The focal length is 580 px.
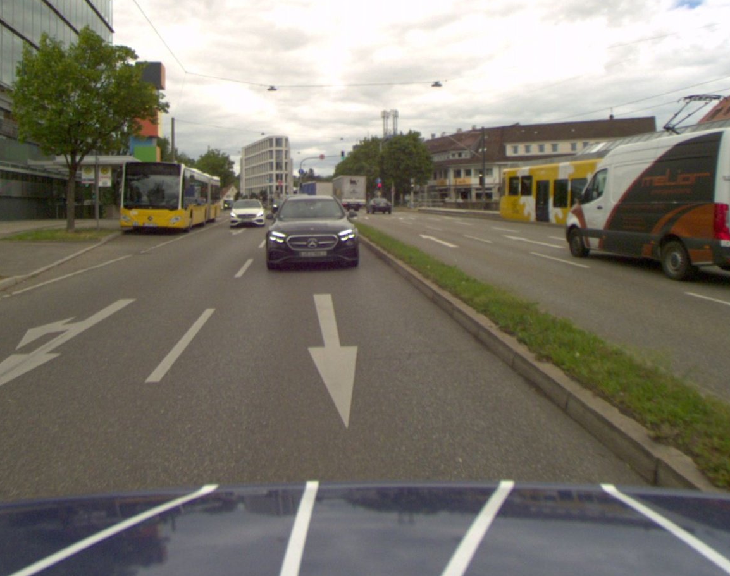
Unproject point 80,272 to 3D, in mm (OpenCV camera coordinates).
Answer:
(-6517, -370, 12633)

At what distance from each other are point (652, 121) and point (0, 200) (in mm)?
79412

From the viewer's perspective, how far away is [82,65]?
770 inches

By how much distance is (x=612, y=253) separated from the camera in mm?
12705

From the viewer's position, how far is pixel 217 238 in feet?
72.2

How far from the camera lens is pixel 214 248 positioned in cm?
1772

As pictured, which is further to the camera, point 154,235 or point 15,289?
point 154,235

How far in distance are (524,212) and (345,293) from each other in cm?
2656

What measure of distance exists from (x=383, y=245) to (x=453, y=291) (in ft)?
22.1

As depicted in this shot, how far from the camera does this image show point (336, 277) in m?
11.3

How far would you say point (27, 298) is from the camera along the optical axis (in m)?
9.47

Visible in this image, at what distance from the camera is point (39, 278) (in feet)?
37.0

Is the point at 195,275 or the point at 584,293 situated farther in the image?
the point at 195,275

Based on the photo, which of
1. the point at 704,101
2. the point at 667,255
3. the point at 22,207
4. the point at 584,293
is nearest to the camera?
the point at 584,293

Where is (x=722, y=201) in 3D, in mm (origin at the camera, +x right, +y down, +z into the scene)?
(5492, -1414, 9409)

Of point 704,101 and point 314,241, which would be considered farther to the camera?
point 704,101

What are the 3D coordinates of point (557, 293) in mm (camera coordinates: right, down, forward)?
(3054, 8, 9792)

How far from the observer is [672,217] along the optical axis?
1056cm

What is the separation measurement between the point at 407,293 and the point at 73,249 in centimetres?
1202

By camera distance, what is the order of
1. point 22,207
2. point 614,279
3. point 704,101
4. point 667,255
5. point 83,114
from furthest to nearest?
point 22,207 → point 704,101 → point 83,114 → point 614,279 → point 667,255

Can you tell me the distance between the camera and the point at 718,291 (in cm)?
964

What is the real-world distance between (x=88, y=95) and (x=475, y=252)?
48.4 ft

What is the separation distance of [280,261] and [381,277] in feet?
6.51
